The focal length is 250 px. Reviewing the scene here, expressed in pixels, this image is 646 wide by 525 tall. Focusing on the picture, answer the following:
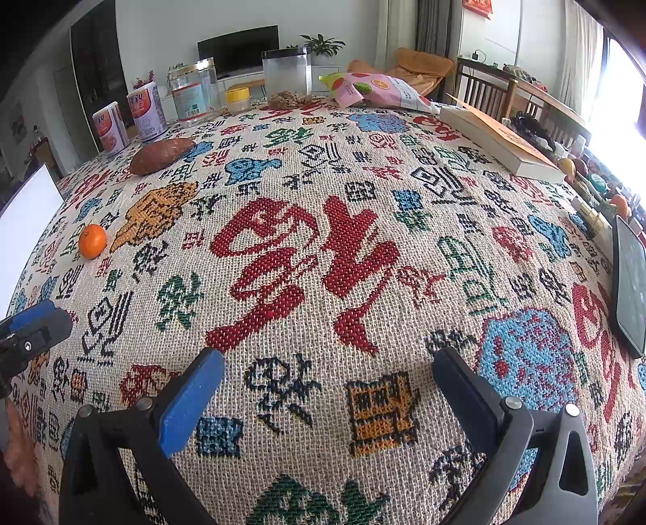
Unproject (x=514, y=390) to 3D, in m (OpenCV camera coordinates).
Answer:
(0.098, 0.059, 0.092)

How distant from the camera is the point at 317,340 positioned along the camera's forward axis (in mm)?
115

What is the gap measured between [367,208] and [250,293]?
0.102 m

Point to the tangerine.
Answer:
(92, 241)

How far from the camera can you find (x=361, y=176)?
0.191 m

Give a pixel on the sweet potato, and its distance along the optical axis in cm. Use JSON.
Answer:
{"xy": [162, 156], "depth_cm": 22.5}

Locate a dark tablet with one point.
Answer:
[630, 295]

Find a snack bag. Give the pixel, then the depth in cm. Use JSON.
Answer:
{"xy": [376, 91], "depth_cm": 31.5}

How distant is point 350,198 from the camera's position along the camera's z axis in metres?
0.181

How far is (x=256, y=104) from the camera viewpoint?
1.294 ft

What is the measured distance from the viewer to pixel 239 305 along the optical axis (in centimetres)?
12.8

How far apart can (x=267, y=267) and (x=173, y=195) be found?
147 millimetres

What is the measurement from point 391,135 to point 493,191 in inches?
5.55

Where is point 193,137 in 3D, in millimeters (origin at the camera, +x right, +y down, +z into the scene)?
(-206, -217, 299)

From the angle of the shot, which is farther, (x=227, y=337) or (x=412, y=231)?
(x=412, y=231)

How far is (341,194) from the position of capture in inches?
7.19

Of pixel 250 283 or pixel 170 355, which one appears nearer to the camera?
pixel 170 355

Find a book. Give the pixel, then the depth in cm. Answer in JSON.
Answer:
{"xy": [501, 141], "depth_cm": 23.2}

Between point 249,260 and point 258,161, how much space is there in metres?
0.134

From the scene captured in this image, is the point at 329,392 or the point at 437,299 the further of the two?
the point at 437,299

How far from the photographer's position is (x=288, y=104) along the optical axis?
1.130 feet

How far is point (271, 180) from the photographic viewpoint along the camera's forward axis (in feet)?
0.621
